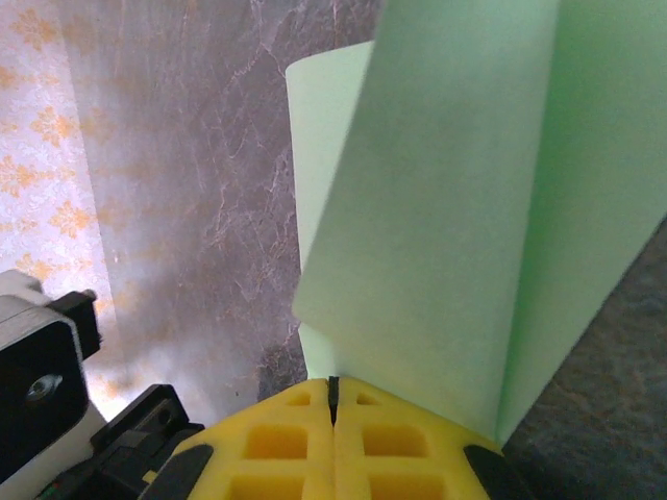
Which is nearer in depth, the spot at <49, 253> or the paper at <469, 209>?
Pretty sure it's the paper at <469, 209>.
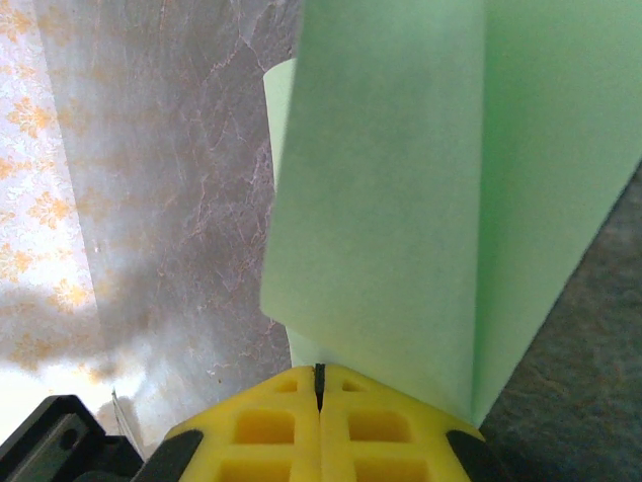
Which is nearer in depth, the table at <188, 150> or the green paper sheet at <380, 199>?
Pretty sure it's the green paper sheet.
